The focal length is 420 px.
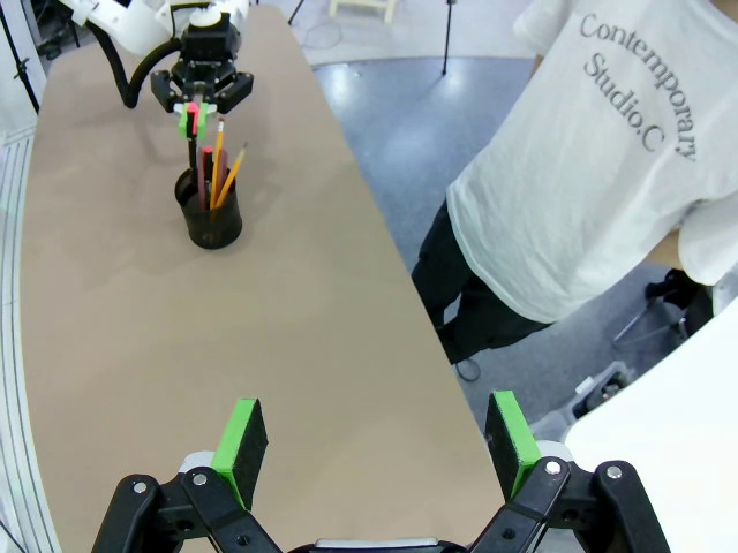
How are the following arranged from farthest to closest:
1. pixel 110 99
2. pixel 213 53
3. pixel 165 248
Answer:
1. pixel 110 99
2. pixel 165 248
3. pixel 213 53

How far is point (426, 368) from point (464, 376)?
1.05m

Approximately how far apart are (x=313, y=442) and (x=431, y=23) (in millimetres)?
2996

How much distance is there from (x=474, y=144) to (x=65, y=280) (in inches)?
79.34

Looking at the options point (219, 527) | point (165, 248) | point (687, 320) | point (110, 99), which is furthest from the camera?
point (687, 320)

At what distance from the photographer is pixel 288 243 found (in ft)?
1.98

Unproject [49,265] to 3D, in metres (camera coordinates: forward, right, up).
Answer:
(0.517, -0.501, 0.031)

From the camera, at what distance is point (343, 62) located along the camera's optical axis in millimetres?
2206

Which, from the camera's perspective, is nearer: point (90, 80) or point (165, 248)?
point (165, 248)

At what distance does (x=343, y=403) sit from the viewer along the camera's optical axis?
1.704 ft

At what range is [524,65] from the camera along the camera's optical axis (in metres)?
2.57

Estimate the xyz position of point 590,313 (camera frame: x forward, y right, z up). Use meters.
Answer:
(1.767, 1.034, -0.134)

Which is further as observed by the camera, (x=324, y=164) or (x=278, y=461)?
(x=324, y=164)

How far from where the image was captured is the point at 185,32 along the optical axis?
40.5 centimetres

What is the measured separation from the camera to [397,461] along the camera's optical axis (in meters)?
0.50

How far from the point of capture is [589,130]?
0.45m

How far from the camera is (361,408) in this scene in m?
0.52

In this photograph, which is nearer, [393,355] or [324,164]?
[393,355]

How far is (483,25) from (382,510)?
332.0 centimetres

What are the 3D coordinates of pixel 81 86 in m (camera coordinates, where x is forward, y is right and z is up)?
(0.677, -0.624, 0.430)

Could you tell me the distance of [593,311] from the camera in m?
1.77

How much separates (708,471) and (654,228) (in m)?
0.53

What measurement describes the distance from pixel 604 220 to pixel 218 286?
1.735 feet
